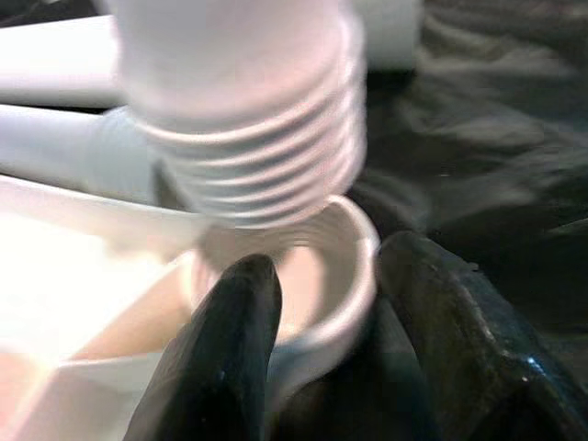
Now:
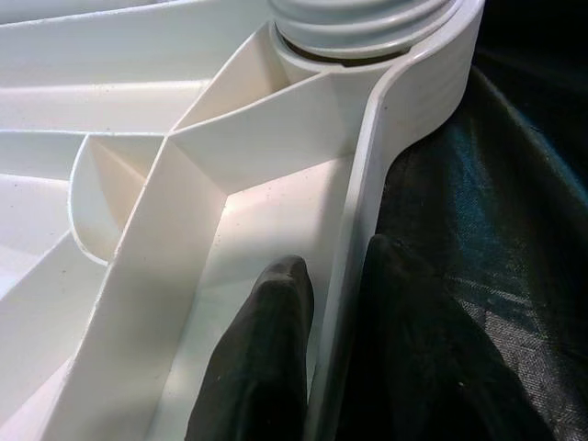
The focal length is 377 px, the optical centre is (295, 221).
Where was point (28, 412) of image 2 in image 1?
out of view
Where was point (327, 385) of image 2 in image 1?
on the gripper
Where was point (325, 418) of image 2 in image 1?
on the gripper
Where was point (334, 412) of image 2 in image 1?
on the gripper
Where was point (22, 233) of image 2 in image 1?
out of view
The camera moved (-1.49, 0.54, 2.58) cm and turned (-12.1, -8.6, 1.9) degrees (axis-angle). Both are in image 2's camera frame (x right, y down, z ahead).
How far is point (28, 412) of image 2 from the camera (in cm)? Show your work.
Match in image 1: out of view, so can't triangulate
Estimated depth ≈ 13.1 cm
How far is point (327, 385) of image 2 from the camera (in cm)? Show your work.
Match in image 1: it moves with the camera, so can't triangulate
Estimated depth ≈ 7.1 cm
